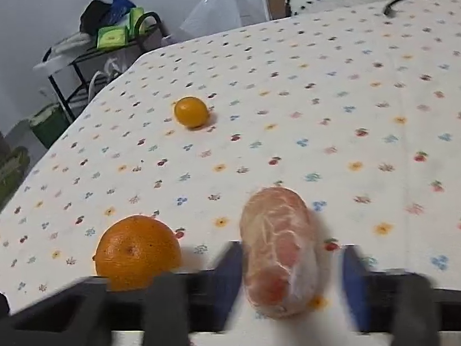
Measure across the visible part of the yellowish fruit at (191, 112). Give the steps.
Real size ≈ 2.6 cm
Endpoints: (179, 100), (203, 124)
Apparent size = √((203 − 179)² + (124 − 100)²) = 34 px
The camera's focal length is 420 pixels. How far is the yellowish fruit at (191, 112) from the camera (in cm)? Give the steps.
Distance from the camera = focal length × real size / apparent size = 420 × 2.6 / 34 = 32.1 cm
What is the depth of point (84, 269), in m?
0.225
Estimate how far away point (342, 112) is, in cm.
28.2
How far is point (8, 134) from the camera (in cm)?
230.3
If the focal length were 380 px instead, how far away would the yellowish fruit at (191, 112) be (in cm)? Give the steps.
Distance from the camera = focal length × real size / apparent size = 380 × 2.6 / 34 = 29.1 cm
